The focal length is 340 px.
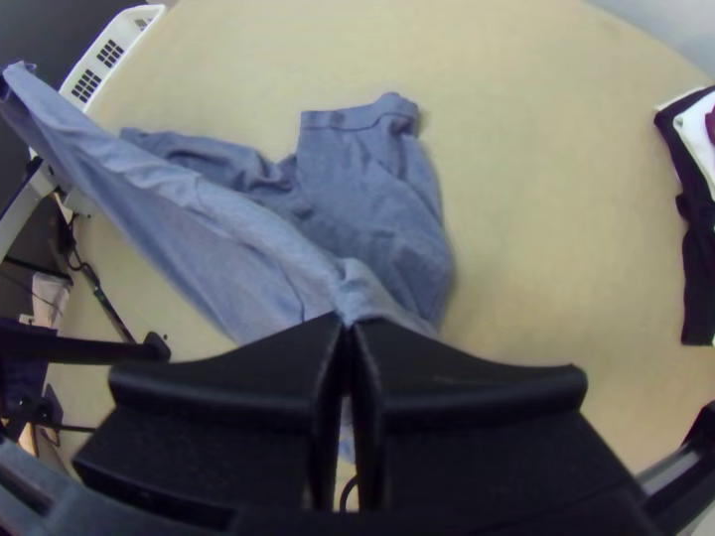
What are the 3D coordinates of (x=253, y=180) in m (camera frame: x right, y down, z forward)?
(-0.112, -0.093, 0.346)

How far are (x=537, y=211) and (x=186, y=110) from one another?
19.55 inches

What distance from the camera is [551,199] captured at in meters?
0.286

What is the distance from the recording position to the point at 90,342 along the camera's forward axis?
0.270 metres

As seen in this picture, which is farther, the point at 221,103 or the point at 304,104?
the point at 221,103

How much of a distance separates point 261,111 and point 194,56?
0.252m

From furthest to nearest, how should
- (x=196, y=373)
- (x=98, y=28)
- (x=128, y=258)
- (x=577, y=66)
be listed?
(x=98, y=28), (x=128, y=258), (x=577, y=66), (x=196, y=373)

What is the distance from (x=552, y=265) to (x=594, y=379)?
0.385 feet

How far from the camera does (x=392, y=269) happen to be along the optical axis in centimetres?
29.1

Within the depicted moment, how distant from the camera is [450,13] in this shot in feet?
1.158

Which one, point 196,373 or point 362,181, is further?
point 362,181

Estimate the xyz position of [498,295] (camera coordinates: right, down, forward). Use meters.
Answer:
(0.124, 0.027, 0.285)

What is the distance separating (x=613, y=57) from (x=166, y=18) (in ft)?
2.968

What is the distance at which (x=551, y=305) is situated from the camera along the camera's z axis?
27.0cm

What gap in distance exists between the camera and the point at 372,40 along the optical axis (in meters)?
0.373

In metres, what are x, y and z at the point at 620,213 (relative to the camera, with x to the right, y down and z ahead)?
(0.262, -0.045, 0.263)

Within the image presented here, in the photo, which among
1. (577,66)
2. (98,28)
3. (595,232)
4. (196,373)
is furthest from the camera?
(98,28)

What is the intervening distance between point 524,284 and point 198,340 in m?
0.344

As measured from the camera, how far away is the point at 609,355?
245mm

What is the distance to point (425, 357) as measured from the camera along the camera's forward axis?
0.199ft

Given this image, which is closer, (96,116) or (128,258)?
(128,258)

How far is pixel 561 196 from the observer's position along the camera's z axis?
0.283 meters

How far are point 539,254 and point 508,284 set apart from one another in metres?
0.041
